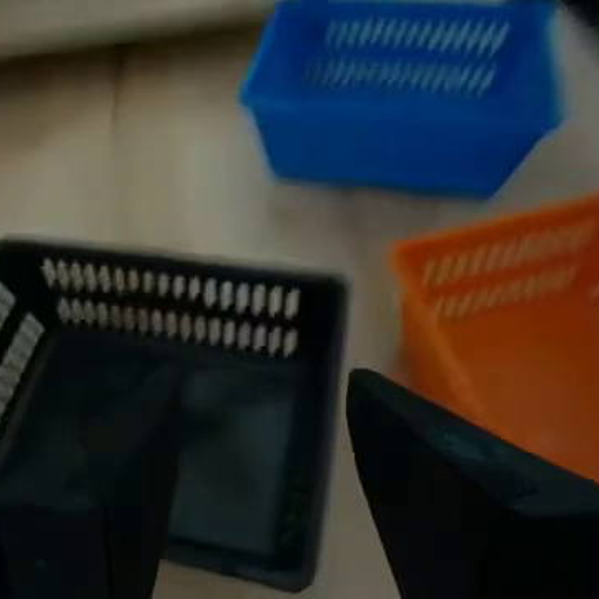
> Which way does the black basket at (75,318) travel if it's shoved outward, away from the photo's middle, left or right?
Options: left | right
left
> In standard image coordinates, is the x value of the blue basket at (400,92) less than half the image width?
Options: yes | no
no
